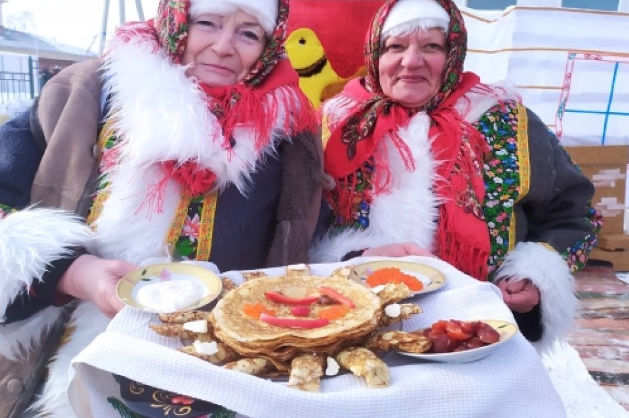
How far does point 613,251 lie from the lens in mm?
4732

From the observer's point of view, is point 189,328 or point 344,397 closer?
point 344,397

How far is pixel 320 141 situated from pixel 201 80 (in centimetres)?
42

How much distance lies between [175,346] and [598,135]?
5.23 m

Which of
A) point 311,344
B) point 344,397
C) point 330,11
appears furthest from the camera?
point 330,11

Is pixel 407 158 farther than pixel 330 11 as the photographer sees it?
No

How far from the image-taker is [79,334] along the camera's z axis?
1297mm

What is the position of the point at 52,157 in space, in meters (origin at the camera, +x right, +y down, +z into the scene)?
(-0.68, -0.13, 1.31)

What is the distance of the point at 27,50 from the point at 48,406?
3665cm

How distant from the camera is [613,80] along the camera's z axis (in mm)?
5109

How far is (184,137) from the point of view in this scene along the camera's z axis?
1.29 metres

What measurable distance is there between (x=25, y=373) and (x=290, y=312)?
77 centimetres

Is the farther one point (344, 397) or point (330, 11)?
point (330, 11)

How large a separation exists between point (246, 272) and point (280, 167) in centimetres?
41

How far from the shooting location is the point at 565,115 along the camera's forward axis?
5194mm

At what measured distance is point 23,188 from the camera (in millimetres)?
1349

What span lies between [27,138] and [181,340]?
2.66 feet

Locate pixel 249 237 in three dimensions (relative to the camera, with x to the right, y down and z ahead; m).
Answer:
(-0.18, 0.08, 1.46)

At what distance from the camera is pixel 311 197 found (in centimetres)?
156

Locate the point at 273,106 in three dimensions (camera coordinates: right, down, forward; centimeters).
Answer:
(-12, -29, 147)

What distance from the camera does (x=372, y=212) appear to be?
1.76 m

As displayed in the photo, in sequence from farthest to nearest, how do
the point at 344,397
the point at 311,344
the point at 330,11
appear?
the point at 330,11
the point at 311,344
the point at 344,397

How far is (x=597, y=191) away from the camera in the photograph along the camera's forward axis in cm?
467
